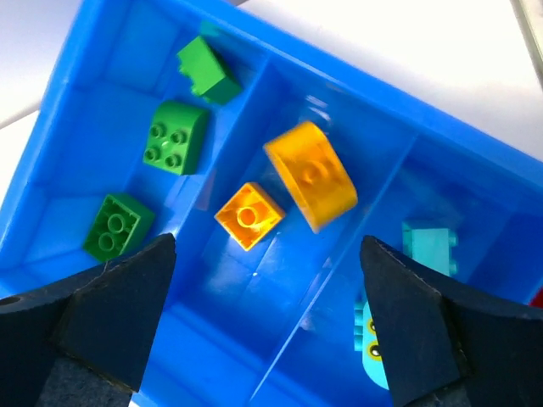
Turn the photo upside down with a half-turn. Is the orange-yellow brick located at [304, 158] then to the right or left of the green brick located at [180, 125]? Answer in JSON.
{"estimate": "left"}
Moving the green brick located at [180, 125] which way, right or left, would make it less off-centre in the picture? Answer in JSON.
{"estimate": "right"}
